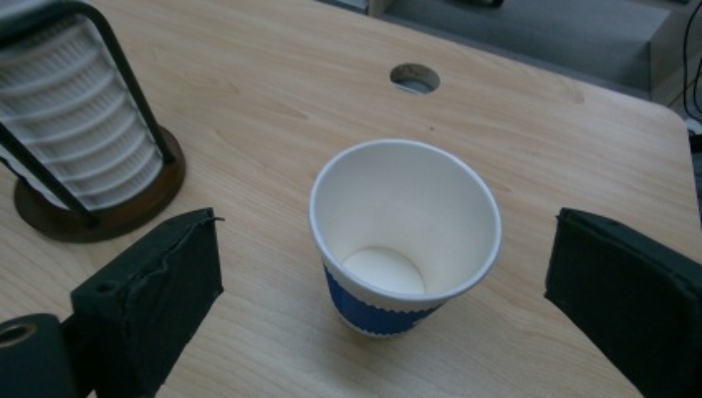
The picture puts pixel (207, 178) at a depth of 27 cm.
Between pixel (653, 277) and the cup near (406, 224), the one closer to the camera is pixel (653, 277).
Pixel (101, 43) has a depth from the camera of 19 cm.
